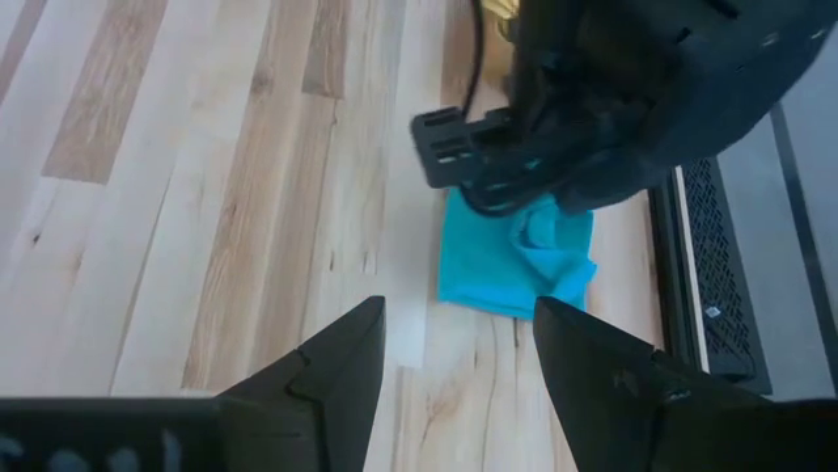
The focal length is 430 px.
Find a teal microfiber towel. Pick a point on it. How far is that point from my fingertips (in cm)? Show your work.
Where the fingertips would meet: at (462, 311), depth: about 10.9 cm
Teal microfiber towel: at (513, 257), depth: about 36.3 cm
Forward = object depth - fingertip depth = 36.3 - 10.9 = 25.4 cm
Right of the fingertips: about 6.9 cm
Down from the fingertips: about -0.3 cm
Straight-line distance = sqrt(forward^2 + right^2 + down^2) = sqrt(25.4^2 + 6.9^2 + (-0.3)^2) = 26.3 cm
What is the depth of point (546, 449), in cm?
34.2
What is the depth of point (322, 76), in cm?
39.9
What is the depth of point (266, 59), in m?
0.392
